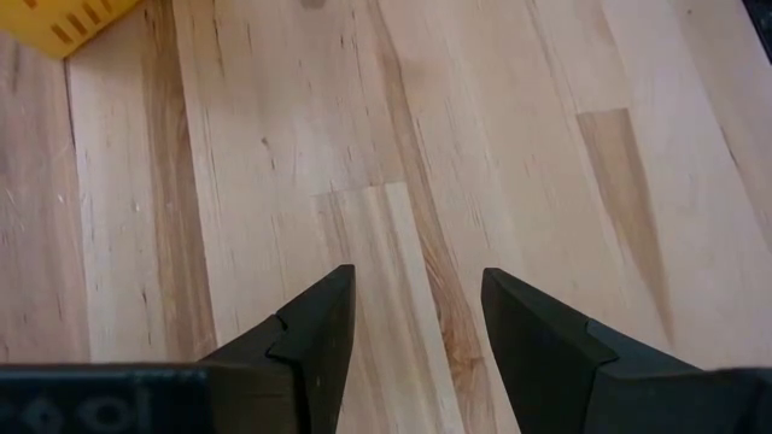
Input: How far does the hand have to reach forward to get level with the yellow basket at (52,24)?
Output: Roughly 6.3 centimetres ahead of the tips.
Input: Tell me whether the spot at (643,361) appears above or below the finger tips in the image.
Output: The spot at (643,361) appears below the finger tips in the image.
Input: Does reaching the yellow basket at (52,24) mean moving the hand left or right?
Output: Left, as far as I can tell.
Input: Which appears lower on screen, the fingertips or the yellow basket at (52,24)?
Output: In the frame, the fingertips appear lower than the yellow basket at (52,24).
